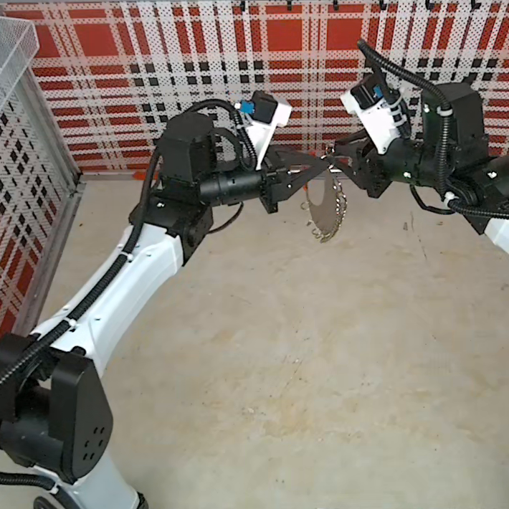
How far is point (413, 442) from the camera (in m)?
0.861
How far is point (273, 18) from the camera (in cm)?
99.4
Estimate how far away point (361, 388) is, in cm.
90.9
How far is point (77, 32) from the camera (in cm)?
100.4
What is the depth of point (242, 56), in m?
1.062
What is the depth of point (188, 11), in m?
0.980
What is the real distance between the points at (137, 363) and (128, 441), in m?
0.143
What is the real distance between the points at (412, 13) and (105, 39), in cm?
59.2
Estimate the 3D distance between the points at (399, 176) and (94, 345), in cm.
40.7
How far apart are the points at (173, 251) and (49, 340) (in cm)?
16.4
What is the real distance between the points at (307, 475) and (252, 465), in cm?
8.7
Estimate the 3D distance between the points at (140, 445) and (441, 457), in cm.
48.7
